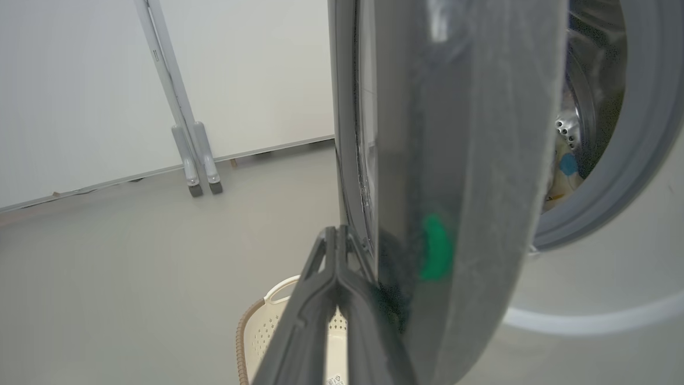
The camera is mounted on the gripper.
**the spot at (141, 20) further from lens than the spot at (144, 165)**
nope

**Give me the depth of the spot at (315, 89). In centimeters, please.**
128.5 cm

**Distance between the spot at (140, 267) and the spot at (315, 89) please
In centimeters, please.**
94.7 cm

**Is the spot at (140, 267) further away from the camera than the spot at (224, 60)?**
nope

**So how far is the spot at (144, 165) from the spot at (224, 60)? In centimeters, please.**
54.4 cm

